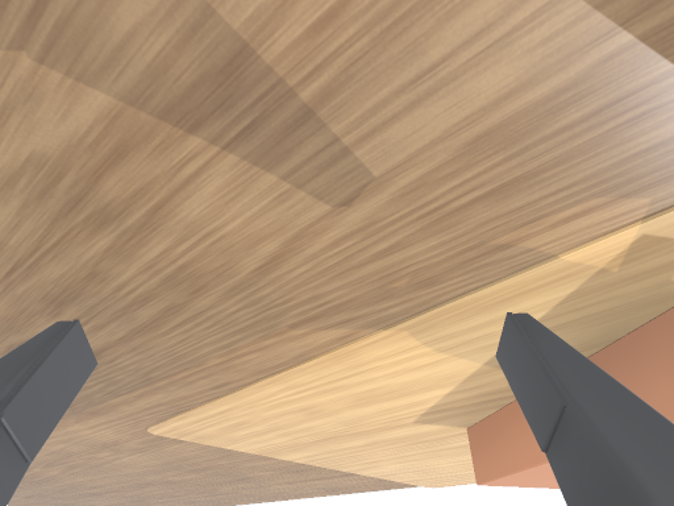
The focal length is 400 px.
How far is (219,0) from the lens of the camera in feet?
0.236

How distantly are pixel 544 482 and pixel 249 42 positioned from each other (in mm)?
299

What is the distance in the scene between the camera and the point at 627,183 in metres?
0.105

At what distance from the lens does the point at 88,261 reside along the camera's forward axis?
0.135 meters

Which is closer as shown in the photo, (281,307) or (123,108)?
(123,108)

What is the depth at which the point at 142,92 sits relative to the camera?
8.6 cm

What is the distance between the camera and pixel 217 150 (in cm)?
9.8

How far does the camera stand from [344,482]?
1.636ft

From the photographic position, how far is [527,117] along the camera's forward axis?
0.296 ft

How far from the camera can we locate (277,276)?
0.141 m

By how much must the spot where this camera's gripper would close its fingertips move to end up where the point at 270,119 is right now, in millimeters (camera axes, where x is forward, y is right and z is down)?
(-11, -5, -52)

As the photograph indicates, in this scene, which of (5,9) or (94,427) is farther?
(94,427)

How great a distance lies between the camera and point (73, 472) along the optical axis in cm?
45.8

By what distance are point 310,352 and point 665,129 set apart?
0.153m

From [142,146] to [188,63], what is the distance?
0.027 m

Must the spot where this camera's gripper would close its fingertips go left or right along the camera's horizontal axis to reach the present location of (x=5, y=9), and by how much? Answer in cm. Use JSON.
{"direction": "left", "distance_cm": 5.0}

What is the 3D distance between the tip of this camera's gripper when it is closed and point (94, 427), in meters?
0.287

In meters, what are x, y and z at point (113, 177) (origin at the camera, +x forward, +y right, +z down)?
(0.105, -0.058, -0.020)

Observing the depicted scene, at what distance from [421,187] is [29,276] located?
138 millimetres

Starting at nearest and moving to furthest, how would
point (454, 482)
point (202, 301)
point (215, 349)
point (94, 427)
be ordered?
point (202, 301) → point (215, 349) → point (94, 427) → point (454, 482)

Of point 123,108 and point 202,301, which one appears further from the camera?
point 202,301

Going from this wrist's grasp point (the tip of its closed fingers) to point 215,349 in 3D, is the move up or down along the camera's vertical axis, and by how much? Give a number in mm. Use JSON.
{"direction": "down", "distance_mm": 24}

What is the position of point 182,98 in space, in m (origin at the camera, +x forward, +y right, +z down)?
(0.087, -0.034, -0.034)

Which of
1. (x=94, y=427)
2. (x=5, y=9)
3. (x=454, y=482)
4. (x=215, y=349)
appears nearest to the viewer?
(x=5, y=9)

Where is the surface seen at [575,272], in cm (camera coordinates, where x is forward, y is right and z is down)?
(13.5, 8.0, 0.6)

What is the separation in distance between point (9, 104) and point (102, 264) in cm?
6.0

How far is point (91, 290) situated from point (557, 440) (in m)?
0.154
